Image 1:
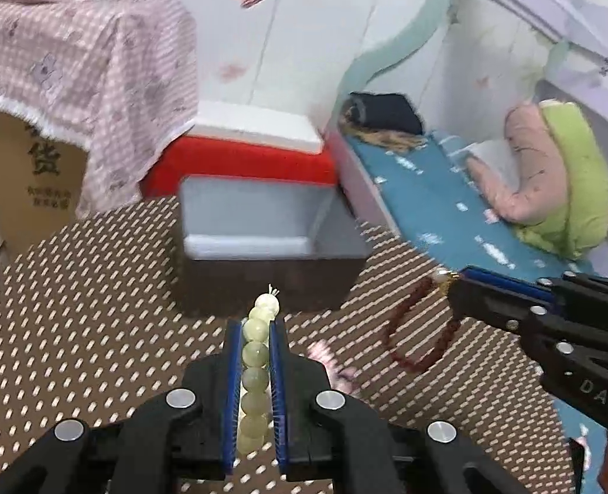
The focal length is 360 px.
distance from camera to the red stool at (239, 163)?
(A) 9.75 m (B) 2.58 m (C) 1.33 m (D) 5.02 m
C
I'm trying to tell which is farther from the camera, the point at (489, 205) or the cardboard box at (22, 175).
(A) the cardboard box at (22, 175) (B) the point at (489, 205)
B
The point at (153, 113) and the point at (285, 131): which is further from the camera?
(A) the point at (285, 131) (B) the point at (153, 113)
A
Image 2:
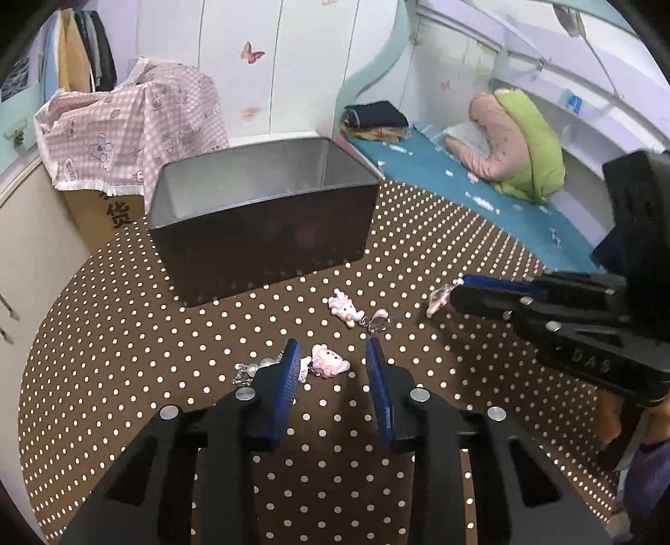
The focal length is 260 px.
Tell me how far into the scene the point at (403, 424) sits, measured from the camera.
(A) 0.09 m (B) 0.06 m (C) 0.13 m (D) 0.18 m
B
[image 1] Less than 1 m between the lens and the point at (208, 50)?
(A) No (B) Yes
A
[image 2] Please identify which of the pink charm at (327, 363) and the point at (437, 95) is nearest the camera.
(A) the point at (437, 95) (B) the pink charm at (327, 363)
B
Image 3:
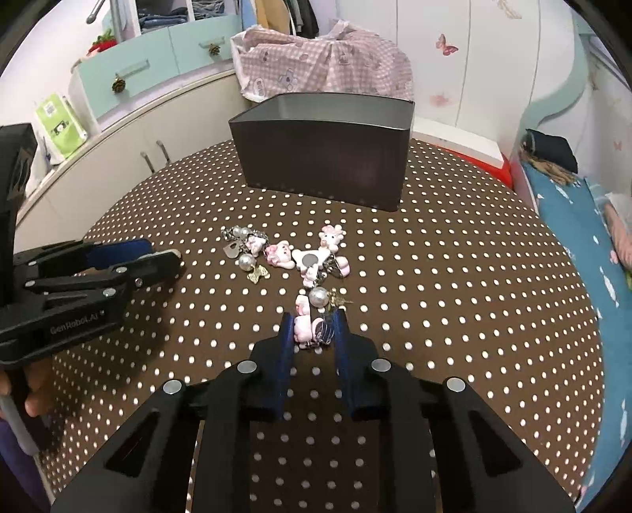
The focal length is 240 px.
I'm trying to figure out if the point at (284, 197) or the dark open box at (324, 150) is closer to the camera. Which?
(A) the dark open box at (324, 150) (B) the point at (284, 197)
A
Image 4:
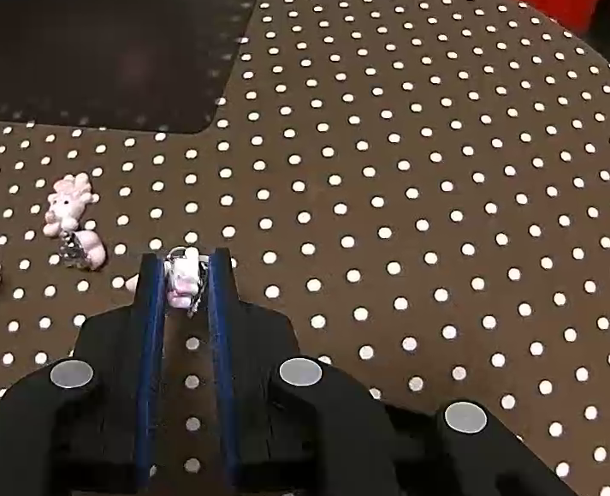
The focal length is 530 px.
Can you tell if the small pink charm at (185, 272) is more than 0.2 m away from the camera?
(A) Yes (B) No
B
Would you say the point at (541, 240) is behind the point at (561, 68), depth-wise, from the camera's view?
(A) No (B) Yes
A
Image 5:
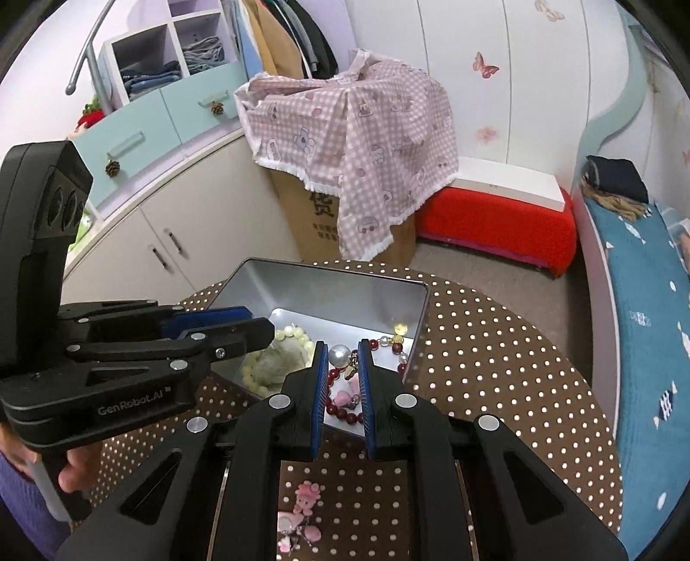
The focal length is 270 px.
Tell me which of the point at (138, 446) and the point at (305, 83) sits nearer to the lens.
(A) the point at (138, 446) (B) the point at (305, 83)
A
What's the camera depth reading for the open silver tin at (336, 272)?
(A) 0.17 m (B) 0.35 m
A
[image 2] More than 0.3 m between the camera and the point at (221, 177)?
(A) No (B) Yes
A
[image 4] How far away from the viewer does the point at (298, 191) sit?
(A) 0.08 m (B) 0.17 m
B
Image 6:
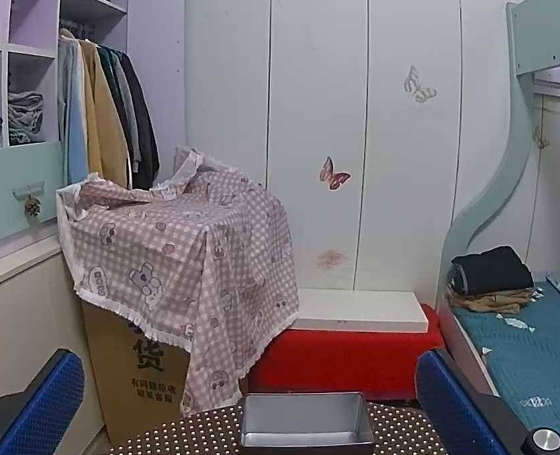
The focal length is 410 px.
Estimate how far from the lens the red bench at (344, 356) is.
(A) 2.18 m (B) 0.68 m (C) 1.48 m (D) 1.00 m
C
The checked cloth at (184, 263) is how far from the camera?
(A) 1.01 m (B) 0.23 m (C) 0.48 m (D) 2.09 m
A
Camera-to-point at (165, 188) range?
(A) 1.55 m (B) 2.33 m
A
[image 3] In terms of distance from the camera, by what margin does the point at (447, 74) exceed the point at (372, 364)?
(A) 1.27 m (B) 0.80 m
B
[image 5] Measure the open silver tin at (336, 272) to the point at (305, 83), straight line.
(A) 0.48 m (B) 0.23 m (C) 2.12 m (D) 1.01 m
D
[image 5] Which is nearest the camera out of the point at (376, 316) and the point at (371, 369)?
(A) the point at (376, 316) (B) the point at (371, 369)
B
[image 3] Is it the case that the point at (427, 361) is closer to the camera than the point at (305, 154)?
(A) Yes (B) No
A
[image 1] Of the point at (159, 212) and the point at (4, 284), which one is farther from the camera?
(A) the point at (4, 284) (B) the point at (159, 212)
B
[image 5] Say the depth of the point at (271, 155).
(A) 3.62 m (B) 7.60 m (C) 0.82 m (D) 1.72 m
C
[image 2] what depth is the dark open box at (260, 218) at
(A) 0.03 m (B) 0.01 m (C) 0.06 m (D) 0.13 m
D
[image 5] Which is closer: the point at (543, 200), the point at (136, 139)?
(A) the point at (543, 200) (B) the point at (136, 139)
B
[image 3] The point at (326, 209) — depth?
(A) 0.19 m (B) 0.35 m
A
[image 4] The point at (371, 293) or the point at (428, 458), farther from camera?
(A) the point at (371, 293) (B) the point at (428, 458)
A
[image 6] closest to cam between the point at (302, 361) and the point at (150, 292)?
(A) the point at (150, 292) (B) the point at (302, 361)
A
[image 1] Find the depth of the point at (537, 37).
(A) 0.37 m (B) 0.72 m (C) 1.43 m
C
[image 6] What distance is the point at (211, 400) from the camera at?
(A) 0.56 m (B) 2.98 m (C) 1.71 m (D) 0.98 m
D
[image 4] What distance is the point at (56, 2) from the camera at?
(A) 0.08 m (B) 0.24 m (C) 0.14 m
C
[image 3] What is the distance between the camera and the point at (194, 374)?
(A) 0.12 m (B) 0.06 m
A
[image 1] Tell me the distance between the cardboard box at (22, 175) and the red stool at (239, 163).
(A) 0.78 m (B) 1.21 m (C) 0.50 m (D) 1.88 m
A
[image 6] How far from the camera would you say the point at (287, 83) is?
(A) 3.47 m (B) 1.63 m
B
